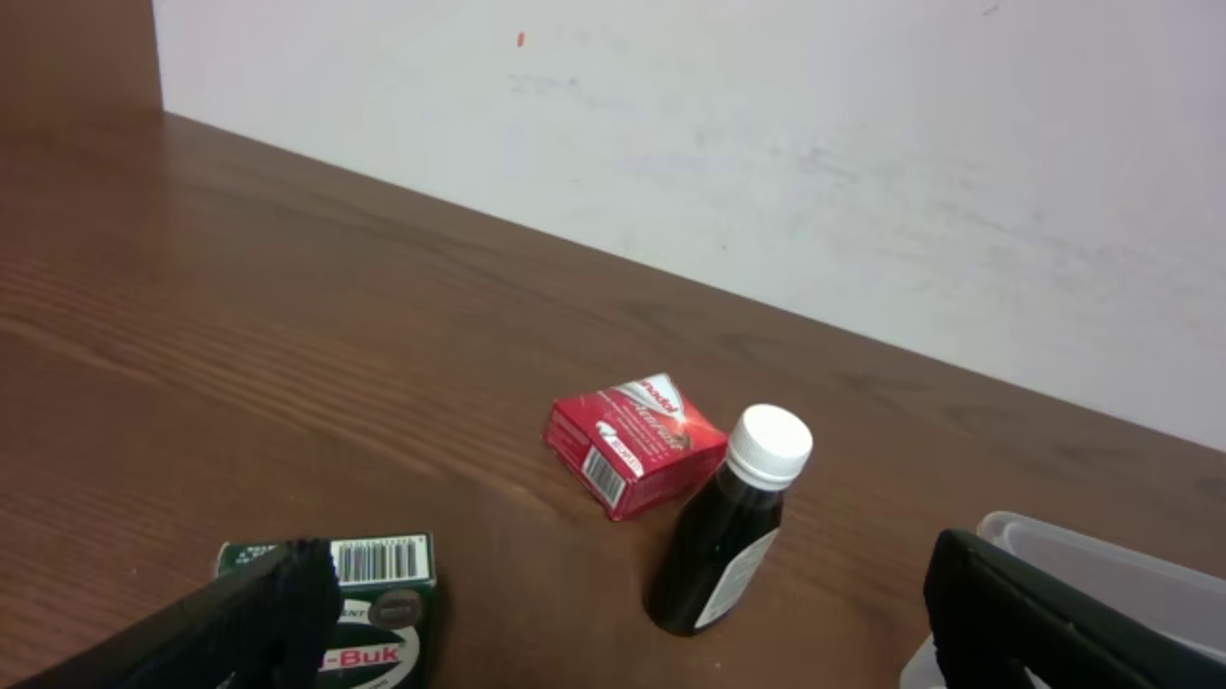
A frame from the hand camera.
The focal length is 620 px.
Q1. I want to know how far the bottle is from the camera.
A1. 10.0 inches

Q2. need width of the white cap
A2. 1.2 inches

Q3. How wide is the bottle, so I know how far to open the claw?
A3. 1.5 inches

